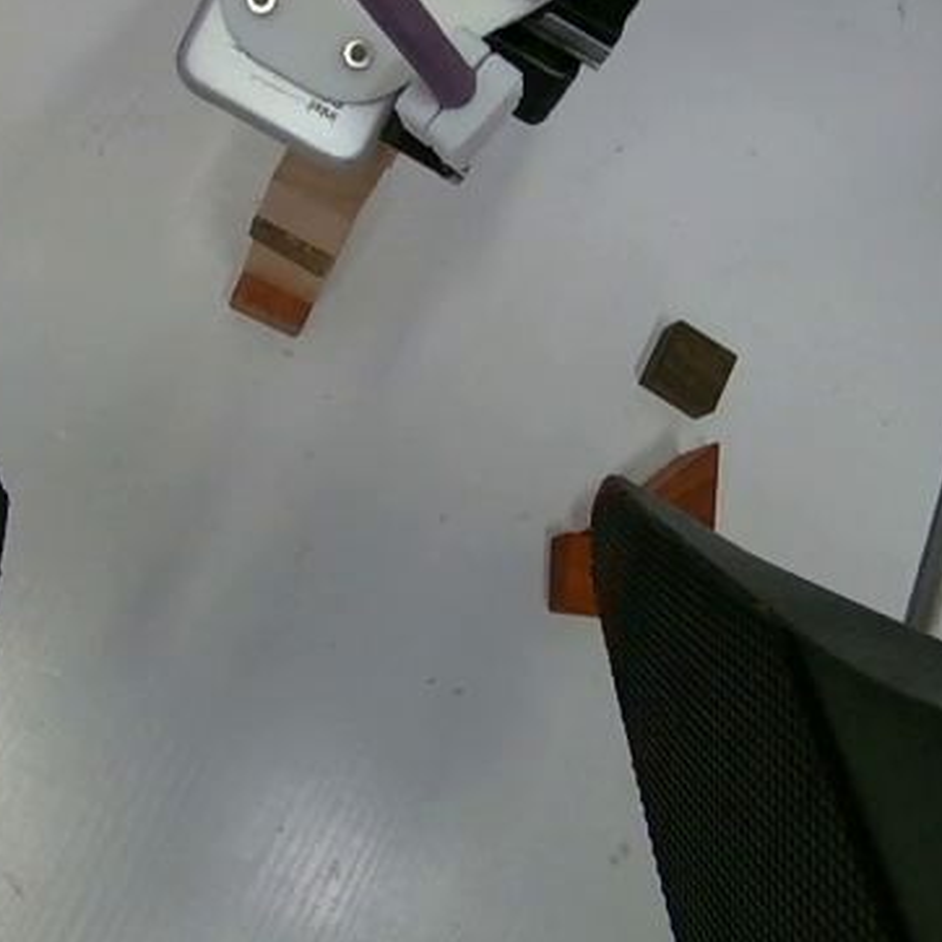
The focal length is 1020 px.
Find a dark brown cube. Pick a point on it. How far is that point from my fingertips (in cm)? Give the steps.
Where the fingertips would meet: at (291, 492), depth ≈ 14.9 cm
Dark brown cube: at (690, 365), depth ≈ 42.1 cm
Forward = object depth - fingertip depth = 42.1 - 14.9 = 27.2 cm
Right of the fingertips ≈ 15.4 cm
Down from the fingertips ≈ -2.0 cm
Distance = √(forward² + right² + down²) = √(27.2² + 15.4² + (-2.0)²) = 31.3 cm
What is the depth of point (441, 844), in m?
0.361
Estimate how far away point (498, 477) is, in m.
0.404
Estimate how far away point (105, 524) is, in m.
0.367
